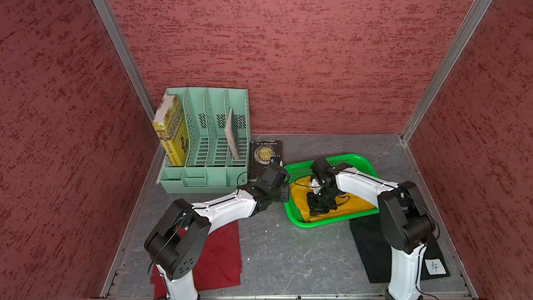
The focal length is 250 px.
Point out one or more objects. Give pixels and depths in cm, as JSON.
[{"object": "thin grey book", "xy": [230, 129], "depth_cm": 99.9}, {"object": "yellow book", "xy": [170, 126], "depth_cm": 94.9}, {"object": "mint green desk organizer", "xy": [210, 167], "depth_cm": 100.4}]
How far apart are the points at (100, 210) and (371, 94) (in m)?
1.116
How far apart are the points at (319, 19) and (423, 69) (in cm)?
47.1
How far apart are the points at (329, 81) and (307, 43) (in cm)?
19.0
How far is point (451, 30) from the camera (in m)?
0.889
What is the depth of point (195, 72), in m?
1.010
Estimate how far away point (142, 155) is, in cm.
109.6
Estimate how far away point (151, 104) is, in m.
1.118
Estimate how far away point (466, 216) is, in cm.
88.9
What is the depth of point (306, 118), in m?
1.193
